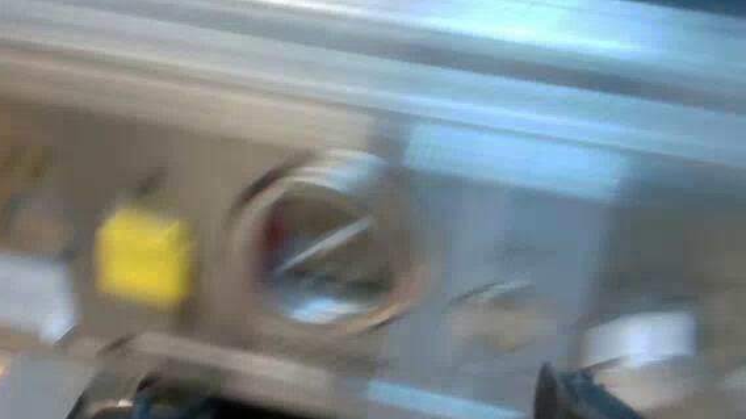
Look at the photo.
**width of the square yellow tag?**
approx. 2.7 cm

